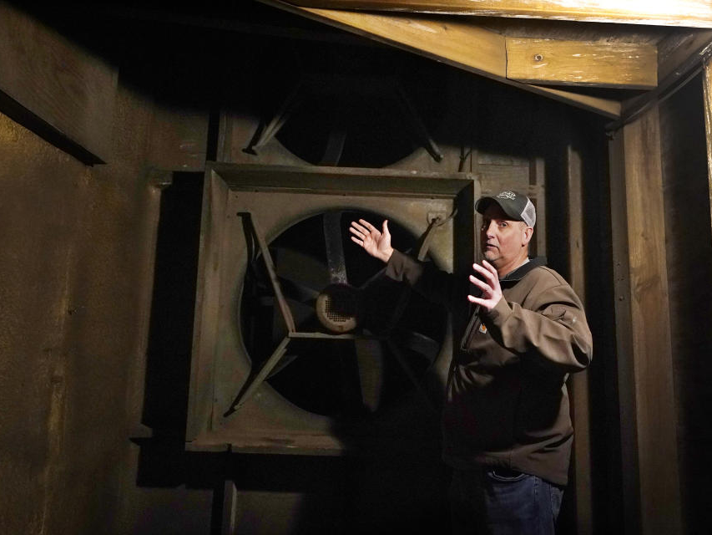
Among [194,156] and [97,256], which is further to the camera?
[194,156]

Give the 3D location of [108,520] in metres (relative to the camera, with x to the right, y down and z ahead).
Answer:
(-1.40, 1.44, 2.78)

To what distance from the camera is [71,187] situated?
7.79 feet

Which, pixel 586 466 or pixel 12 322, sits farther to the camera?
pixel 586 466

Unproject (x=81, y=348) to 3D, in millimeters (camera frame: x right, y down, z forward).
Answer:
(-1380, 405, 2458)

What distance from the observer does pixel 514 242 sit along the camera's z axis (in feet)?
7.56

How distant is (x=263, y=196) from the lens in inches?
120

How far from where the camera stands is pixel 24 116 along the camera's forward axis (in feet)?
6.52

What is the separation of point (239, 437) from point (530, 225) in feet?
6.53

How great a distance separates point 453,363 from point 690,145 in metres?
1.53

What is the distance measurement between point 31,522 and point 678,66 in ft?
11.6

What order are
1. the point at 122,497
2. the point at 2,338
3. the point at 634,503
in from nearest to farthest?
the point at 2,338 → the point at 634,503 → the point at 122,497

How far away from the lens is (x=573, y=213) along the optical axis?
2.90 m

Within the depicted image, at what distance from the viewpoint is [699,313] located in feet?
7.08

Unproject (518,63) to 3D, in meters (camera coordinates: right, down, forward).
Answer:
(0.80, -1.00, 2.35)

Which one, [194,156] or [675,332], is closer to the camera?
[675,332]

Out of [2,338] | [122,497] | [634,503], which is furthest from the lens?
[122,497]

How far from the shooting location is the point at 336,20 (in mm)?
2090

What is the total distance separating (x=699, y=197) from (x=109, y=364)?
3125 mm

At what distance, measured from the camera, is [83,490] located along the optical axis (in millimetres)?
2519

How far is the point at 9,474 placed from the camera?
78.3 inches

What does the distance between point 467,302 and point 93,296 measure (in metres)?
1.94

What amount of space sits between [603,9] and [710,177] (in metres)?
0.86
